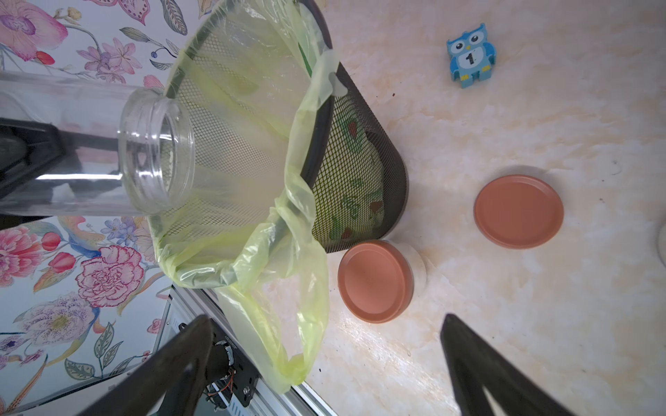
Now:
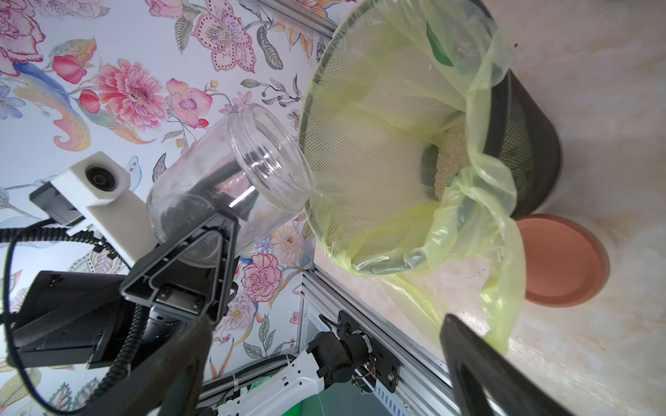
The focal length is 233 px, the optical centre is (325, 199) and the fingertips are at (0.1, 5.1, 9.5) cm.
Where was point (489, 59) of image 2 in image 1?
[318, 84]
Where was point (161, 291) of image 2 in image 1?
out of view
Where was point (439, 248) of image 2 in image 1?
[250, 265]
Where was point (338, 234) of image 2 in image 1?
[182, 235]
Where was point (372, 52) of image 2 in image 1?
[254, 47]
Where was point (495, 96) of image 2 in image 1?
[317, 120]
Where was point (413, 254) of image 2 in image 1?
[229, 270]
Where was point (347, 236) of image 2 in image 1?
[193, 239]
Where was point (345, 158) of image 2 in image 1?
[221, 153]
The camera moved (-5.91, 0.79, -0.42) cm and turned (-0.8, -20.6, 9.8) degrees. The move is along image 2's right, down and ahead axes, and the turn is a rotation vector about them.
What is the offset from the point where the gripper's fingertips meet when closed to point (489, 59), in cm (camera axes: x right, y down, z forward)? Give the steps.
Same point in image 1: (318, 84)
Lens distortion: small
Without the rotation = (318, 84) rotated by (0.8, 20.6, -9.8) degrees = (383, 71)
Disparity in x = 383 − 489 = -106 px
Pixels from centre = 383 − 325 = 58 px
Depth = (focal length × move right − pixels from centre × move ahead) ÷ disparity = (233 × (-5.91) − 58 × (-0.42)) ÷ (-106) = (-1377.03 − (-24.36)) ÷ (-106) = -1352.67 ÷ (-106) = 12.8 cm
Right of the camera ≈ 9.1 cm
Down from the camera ≈ -7.2 cm
From the fingertips = (right, down, depth) − fingertips = (9.1, -7.2, 12.8) − (0.1, 5.1, 9.5) = (9.0, -12.3, 3.3) cm
Would closing now pinch that exact spot? no
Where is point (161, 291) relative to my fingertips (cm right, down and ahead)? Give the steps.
Same point in image 1: out of view, so can't triangulate
Estimated depth ≈ 15.4 cm
Right of the camera ≈ -10.8 cm
Down from the camera ≈ 5.7 cm
From the fingertips = (right, down, depth) − fingertips = (-10.8, 5.7, 15.4) − (0.1, 5.1, 9.5) = (-10.9, 0.6, 5.9) cm
Would closing now pinch that exact spot? no
